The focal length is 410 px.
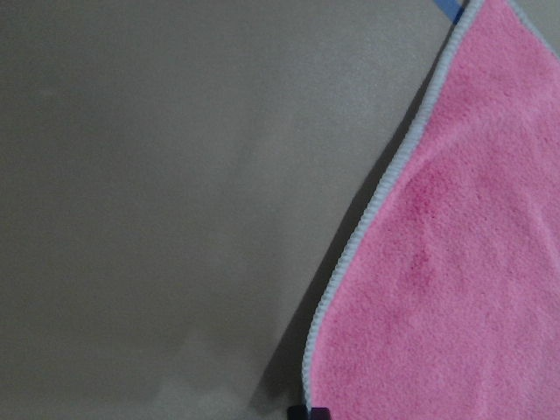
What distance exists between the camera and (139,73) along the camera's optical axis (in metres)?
0.144

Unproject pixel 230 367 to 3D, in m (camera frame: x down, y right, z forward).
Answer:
(0.063, -0.020, 0.163)

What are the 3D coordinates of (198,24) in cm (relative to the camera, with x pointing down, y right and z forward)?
(-7.0, -3.1, 15.2)

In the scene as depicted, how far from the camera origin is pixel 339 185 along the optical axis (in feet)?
0.588

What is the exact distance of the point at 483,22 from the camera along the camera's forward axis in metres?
0.204

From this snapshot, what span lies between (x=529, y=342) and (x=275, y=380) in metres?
0.154

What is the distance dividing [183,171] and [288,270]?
0.060m

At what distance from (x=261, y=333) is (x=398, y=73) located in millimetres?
132

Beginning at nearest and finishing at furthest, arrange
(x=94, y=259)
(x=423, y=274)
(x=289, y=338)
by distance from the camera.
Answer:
(x=94, y=259) → (x=289, y=338) → (x=423, y=274)

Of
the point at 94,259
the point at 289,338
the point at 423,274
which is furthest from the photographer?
the point at 423,274

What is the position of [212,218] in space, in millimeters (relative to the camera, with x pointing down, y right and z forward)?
(3, -26, 158)

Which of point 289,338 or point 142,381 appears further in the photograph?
point 289,338

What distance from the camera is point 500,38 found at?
0.213 metres

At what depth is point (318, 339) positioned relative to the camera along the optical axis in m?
0.171

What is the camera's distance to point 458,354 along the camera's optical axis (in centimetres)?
20.5

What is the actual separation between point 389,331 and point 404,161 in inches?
3.06

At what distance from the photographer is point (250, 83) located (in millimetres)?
161

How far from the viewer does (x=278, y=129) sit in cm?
16.6

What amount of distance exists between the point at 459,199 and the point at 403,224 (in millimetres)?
36

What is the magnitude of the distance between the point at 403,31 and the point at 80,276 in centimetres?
17.2

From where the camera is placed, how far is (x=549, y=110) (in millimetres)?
226

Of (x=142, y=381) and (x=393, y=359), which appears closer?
(x=142, y=381)

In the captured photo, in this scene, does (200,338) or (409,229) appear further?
(409,229)
